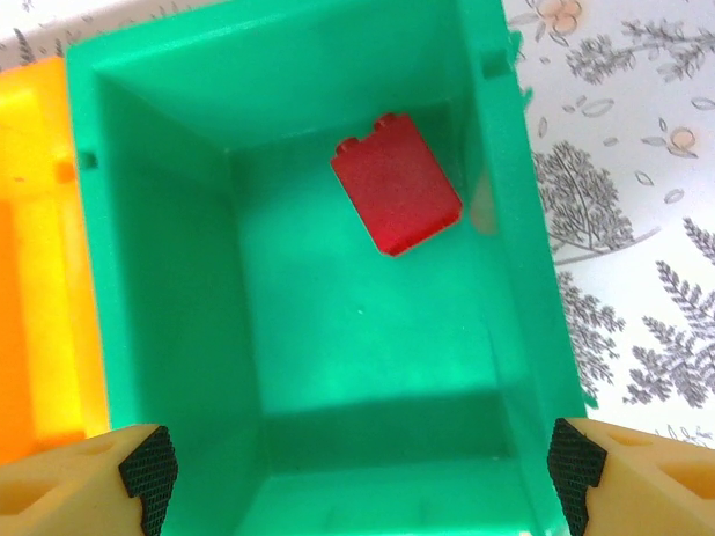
Input: What is the distance between the point at (263, 190) and the green container near (169, 283), measured point to point? Answer in mm. Answer in a sentence.
Output: That's roughly 70 mm.
Input: Which would the camera see as farther away: the green container near (169, 283) or the point at (337, 127)? Answer in a sentence.
Output: The point at (337, 127) is deeper.
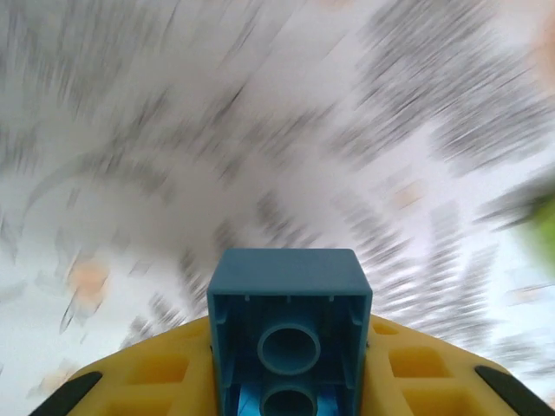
Input: What is the distance between the blue brick near (288, 321) and the point at (206, 132), measured point to point? Answer in mm. Answer in a sentence.
Output: That's roughly 77 mm.
Input: Which would the camera see as farther away: the point at (52, 265) or the blue brick near (288, 321)? Answer in a sentence.
Output: The point at (52, 265) is deeper.
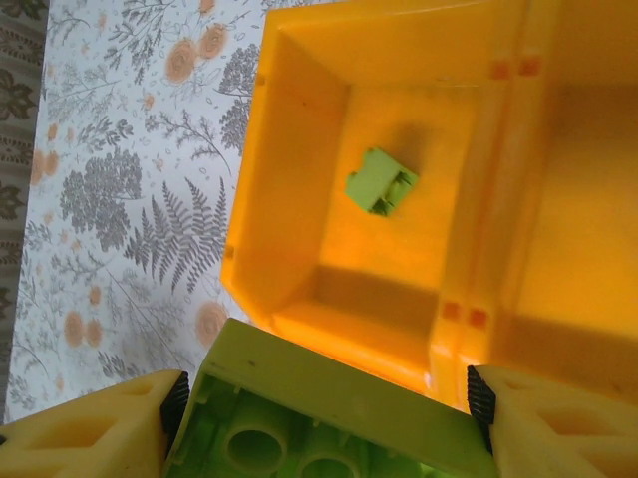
Input: What is the distance between the point at (36, 115) and the small lime brick near (381, 181), measured point to point? Answer in mm. Answer in a sentence.
Output: That's roughly 578 mm.
Input: Which would the camera see as farther away: the point at (495, 125) or the point at (604, 92)? Answer in a sentence.
Output: The point at (604, 92) is deeper.
